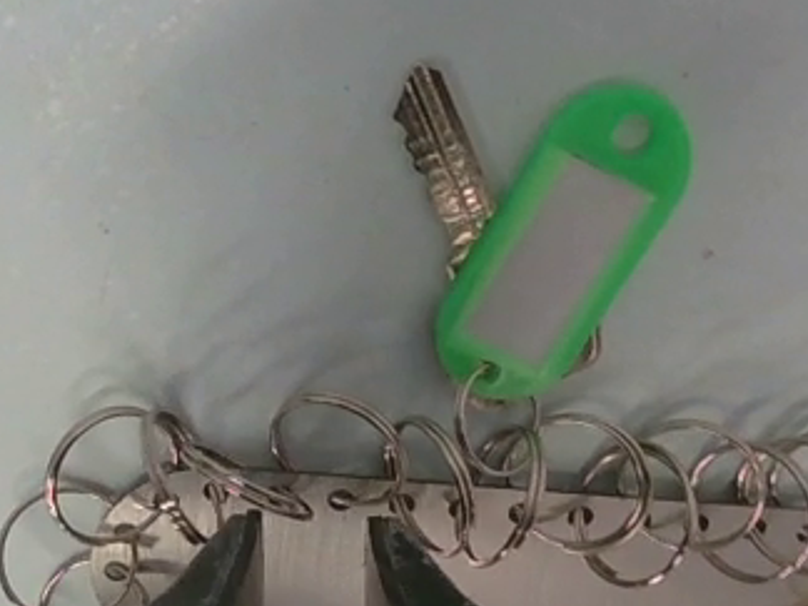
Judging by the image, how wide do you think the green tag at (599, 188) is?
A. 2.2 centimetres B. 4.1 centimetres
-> A.
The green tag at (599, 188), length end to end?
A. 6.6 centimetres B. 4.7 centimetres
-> B.
